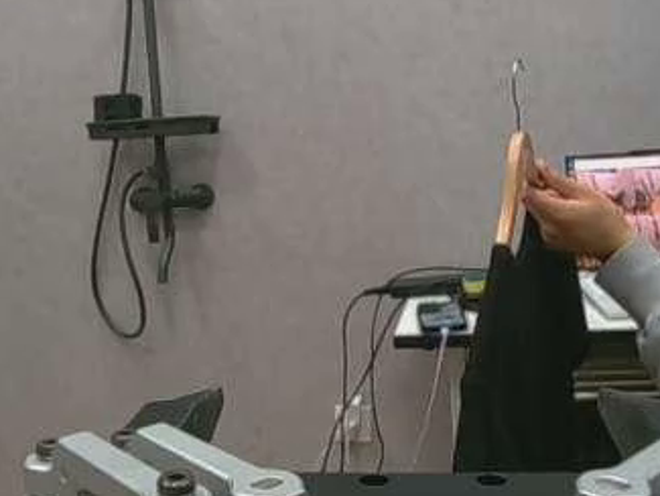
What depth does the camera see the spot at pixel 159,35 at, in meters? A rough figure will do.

1.66 m

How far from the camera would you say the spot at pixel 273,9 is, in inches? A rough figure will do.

63 in

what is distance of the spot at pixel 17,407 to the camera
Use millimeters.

1901 mm

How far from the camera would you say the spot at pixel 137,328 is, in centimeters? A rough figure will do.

180 cm

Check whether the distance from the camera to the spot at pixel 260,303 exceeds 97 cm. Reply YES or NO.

YES

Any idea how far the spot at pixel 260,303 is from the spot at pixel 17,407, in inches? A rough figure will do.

28 in

